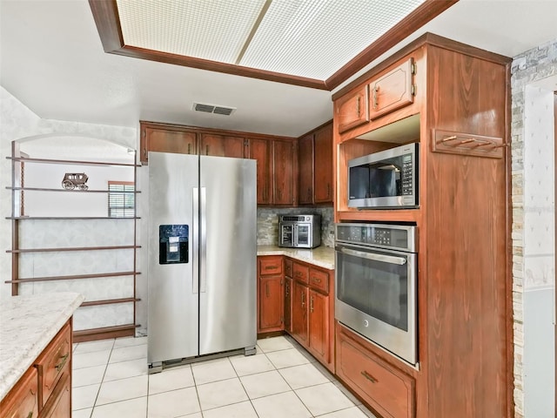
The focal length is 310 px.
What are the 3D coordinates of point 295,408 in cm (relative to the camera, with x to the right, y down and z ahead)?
(12, 136, 212)

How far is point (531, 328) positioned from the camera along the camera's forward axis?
5.92 feet

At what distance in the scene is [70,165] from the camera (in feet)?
10.7

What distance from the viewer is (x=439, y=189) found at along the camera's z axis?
65.2 inches

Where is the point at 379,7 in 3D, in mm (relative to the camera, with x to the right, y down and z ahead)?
(480, -963, 1492)

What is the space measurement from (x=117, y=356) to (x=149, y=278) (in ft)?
3.17

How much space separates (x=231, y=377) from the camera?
8.29ft

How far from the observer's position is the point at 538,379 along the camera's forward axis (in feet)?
5.98

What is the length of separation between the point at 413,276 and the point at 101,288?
319 centimetres

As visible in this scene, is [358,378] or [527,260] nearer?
[527,260]

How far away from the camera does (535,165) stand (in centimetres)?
185

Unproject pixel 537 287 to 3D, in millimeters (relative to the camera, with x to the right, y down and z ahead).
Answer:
(1521, 463, 1834)

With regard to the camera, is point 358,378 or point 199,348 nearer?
point 358,378

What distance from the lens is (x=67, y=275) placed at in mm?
3238

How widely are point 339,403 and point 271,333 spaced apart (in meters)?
1.28

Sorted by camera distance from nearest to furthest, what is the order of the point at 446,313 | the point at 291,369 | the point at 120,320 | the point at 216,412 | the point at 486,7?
the point at 486,7 < the point at 446,313 < the point at 216,412 < the point at 291,369 < the point at 120,320

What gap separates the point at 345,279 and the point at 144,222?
7.71 ft

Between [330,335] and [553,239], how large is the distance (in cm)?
162

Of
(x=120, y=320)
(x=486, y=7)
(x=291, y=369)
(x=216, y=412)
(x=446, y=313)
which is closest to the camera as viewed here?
(x=486, y=7)

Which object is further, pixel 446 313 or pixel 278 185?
pixel 278 185

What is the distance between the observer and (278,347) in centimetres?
311

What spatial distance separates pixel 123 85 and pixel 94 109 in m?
0.75

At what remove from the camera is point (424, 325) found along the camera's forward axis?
162 centimetres
